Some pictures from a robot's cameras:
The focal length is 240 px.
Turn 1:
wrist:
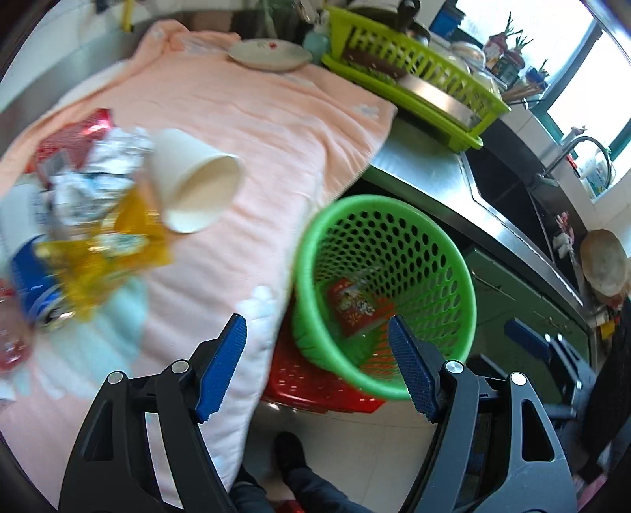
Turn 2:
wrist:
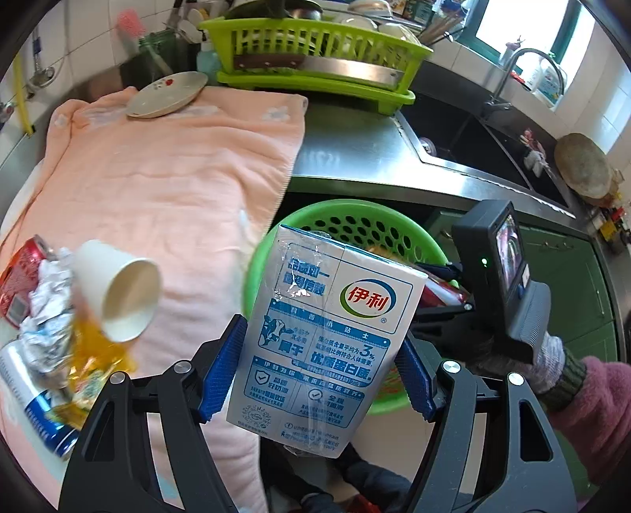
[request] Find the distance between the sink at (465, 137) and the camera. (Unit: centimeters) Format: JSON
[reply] {"result_cm": 66.8}
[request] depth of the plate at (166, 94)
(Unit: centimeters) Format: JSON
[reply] {"result_cm": 35.6}
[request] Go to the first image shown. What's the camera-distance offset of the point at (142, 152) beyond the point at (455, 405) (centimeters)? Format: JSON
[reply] {"result_cm": 8.9}
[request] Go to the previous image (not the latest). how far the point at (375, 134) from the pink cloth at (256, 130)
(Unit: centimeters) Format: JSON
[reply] {"result_cm": 18.3}
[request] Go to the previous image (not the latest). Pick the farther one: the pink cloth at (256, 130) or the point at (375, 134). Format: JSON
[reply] {"result": "point at (375, 134)"}
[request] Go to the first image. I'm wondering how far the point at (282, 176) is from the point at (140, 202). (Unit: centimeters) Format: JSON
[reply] {"result_cm": 14.6}
